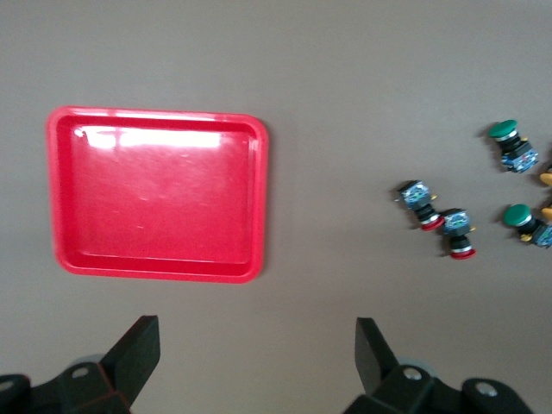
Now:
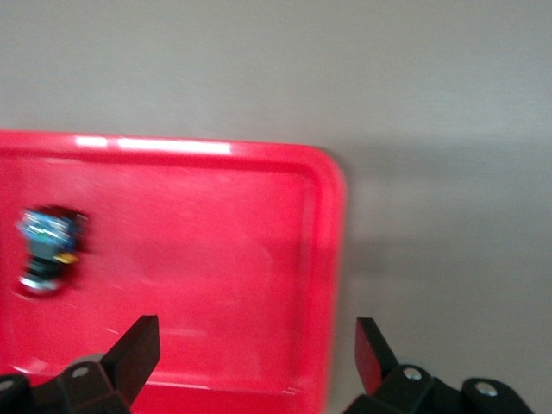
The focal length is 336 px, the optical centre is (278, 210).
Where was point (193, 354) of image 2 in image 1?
[187, 240]
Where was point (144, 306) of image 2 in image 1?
[160, 212]
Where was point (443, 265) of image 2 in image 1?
[326, 185]
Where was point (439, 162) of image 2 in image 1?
[320, 127]
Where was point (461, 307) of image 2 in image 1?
[337, 209]
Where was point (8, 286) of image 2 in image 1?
[80, 201]
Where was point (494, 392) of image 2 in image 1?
on the gripper
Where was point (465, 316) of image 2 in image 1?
[340, 215]
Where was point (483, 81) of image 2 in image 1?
[339, 85]
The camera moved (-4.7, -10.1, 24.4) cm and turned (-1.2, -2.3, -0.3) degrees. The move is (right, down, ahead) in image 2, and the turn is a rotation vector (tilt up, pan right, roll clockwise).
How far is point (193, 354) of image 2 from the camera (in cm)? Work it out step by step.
In image 1: (187, 240)
Lens distortion: small
Corrected for the turn = (187, 240) rotated by (1.2, 2.3, 0.3) degrees = (201, 232)
Shift in y = 232 - 354 = -122 px
Pixels from centre = 232 - 210 = 22 px
Depth = (focal length * move down - pixels from centre * move ahead) / shift = (336 * (-10.1) - 22 * 24.4) / (-122) = (-3393.6 - 536.8) / (-122) = -3930.4 / (-122) = 32.2 cm
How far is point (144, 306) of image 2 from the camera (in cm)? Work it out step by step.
In image 1: (160, 212)
Lens distortion: small
Corrected for the turn = (160, 212) rotated by (1.2, 2.3, 0.3) degrees = (175, 204)
Shift in y = 204 - 306 = -102 px
Pixels from centre = 204 - 210 = -6 px
Depth = (focal length * move down - pixels from centre * move ahead) / shift = (336 * (-10.1) - (-6) * 24.4) / (-102) = (-3393.6 - (-146.4)) / (-102) = -3247.2 / (-102) = 31.8 cm
